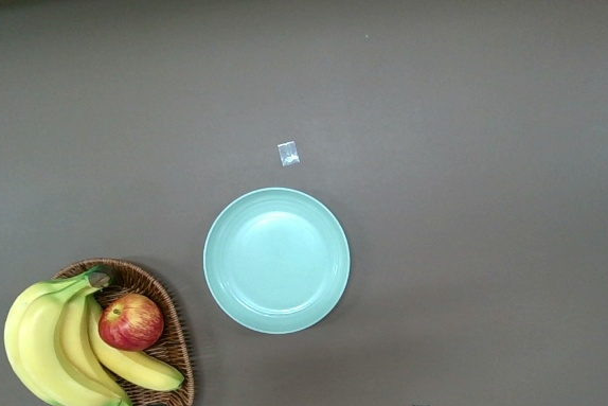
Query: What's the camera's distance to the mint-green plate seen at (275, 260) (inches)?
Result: Approximately 22.4 in.
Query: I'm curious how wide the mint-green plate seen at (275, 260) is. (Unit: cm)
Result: That'd be about 19.8 cm.
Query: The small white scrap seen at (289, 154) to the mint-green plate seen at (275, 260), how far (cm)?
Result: It's about 14.7 cm.
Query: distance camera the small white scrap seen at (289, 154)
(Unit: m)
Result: Depth: 0.562 m.
